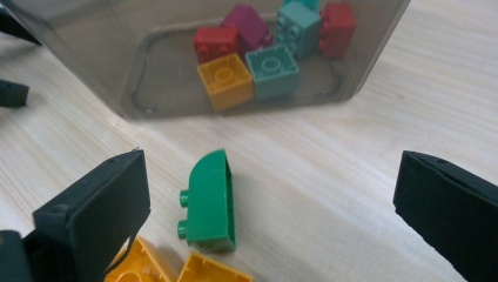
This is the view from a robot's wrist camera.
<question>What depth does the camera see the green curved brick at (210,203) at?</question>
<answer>It's about 12.4 centimetres away.</answer>
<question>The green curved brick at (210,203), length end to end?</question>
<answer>It measures roughly 4.7 centimetres.</answer>
